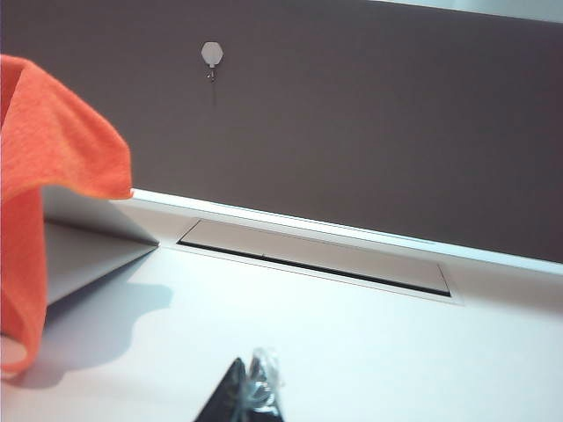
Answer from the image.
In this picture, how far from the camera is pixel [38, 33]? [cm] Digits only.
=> 60.5
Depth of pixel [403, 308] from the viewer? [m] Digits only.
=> 0.476
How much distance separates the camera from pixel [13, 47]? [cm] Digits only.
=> 61.7
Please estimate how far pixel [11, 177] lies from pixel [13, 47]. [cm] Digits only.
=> 50.7
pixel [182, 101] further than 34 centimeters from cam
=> Yes
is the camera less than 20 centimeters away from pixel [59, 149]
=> No
